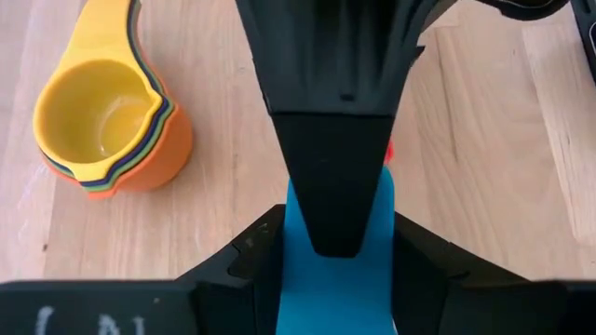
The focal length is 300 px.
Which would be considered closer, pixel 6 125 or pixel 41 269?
pixel 41 269

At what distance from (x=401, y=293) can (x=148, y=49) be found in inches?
10.65

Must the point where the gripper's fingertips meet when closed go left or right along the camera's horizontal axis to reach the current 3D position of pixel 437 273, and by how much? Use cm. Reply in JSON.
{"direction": "right", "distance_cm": 1.8}

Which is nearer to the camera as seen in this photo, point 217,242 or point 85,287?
point 85,287

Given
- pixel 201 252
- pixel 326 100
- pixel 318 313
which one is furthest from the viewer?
pixel 201 252

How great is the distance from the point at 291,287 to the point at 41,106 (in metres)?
0.191

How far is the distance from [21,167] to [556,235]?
39.5 cm

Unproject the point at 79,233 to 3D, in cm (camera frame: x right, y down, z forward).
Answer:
(-16.2, 4.6, 21.9)

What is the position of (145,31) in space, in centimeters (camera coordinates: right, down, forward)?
(-13.4, -12.1, 25.9)

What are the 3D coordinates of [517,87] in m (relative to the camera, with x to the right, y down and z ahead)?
(0.166, -0.064, 0.228)

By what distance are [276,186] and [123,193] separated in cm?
11.5

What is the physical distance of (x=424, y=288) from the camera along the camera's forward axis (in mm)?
67

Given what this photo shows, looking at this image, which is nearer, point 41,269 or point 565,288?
point 565,288

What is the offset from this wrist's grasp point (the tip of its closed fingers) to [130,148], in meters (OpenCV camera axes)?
(-0.105, -0.031, 0.057)

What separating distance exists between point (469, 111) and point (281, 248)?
0.204 meters

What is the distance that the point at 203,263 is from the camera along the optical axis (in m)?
0.066

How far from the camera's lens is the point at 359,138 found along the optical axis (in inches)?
2.45

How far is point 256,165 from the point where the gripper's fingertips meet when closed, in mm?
124

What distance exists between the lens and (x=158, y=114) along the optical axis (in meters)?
0.173

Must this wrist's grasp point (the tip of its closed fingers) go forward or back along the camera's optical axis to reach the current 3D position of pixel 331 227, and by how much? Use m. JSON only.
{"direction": "back", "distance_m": 0.037}

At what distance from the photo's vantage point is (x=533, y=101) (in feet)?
0.736

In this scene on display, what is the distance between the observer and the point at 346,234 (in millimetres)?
73

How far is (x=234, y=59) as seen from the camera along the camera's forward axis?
0.811 feet

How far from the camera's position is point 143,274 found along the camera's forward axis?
0.686ft

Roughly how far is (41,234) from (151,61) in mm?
157

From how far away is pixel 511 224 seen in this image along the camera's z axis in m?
0.204

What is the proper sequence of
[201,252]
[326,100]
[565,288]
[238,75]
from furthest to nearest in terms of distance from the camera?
1. [238,75]
2. [201,252]
3. [326,100]
4. [565,288]
